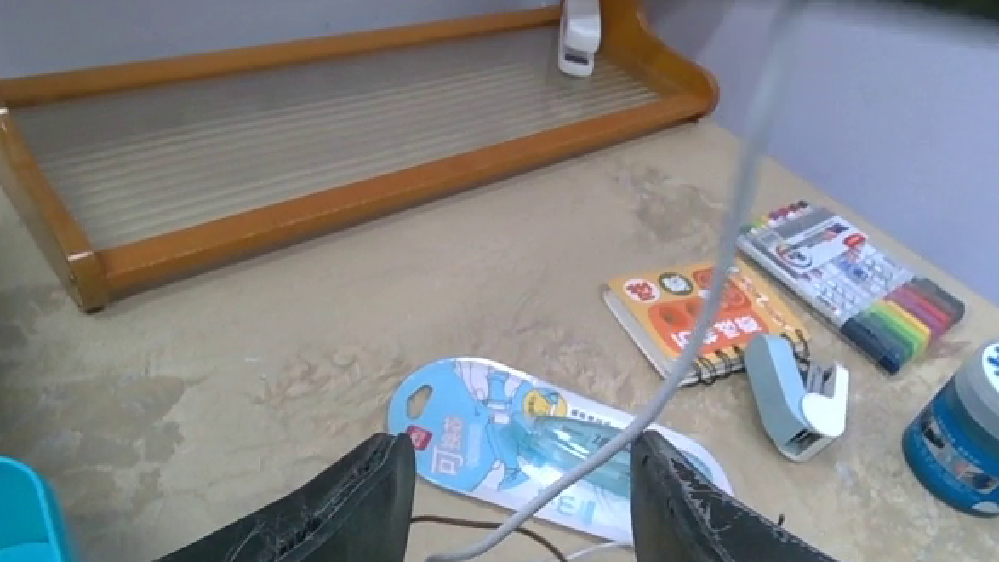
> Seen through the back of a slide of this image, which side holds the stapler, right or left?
left
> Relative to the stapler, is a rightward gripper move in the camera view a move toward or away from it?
toward
